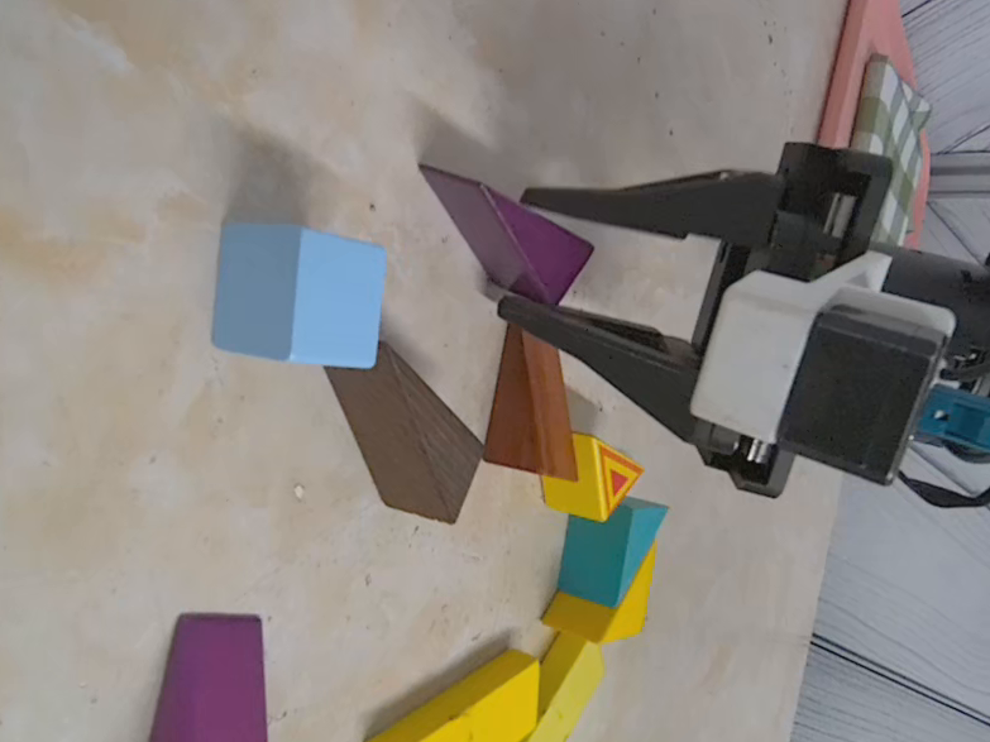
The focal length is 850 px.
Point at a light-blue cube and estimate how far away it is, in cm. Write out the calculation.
Location: (295, 277)
Opposite edges: (217, 286), (381, 303)
Apparent size = sqrt((381 - 217)**2 + (303 - 286)**2) = 165 px
Actual size ~ 4.2 cm
Distance = focal length * actual size / apparent size = 850 * 4.2 / 165 = 21.6 cm
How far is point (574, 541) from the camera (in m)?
0.377
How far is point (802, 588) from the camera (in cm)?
72.0
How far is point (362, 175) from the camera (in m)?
0.250
